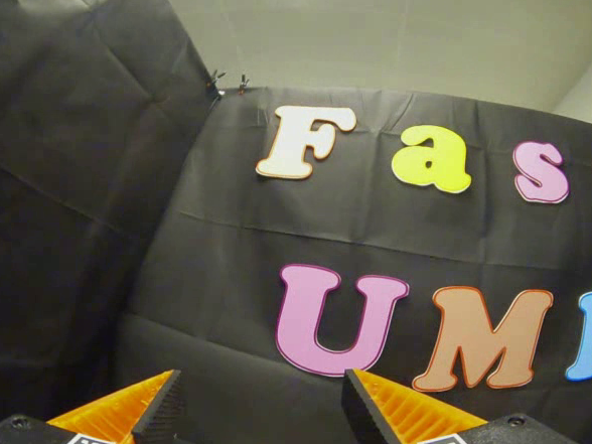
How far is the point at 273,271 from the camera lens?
778 mm

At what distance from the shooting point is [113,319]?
721 millimetres

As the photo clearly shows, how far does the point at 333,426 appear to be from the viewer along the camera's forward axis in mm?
589

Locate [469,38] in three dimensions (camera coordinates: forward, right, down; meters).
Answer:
(0.783, 0.601, -0.685)

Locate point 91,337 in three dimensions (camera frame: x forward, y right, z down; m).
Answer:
(0.626, -0.501, 0.333)

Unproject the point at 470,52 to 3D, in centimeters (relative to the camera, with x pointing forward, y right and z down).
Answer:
(84.7, 62.9, -66.1)

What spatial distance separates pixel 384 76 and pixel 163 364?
4.237 ft

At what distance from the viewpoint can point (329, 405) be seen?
2.020 ft

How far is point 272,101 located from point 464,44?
2.422ft

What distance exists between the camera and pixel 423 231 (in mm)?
749

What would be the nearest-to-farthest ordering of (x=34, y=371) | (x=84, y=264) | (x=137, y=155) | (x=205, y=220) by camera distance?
(x=34, y=371) < (x=84, y=264) < (x=137, y=155) < (x=205, y=220)

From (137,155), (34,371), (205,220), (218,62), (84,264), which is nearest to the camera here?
(34,371)

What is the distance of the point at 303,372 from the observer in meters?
0.66

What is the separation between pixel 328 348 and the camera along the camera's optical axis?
0.68 meters

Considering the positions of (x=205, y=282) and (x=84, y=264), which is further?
(x=205, y=282)

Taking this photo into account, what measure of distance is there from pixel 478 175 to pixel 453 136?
0.16 metres

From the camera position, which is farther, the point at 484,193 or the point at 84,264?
the point at 484,193

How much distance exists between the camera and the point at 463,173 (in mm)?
773

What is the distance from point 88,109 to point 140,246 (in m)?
0.46

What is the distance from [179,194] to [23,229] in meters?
0.55

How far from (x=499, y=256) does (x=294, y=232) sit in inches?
21.12

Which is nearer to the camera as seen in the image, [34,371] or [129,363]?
[34,371]

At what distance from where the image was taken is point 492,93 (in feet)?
3.25
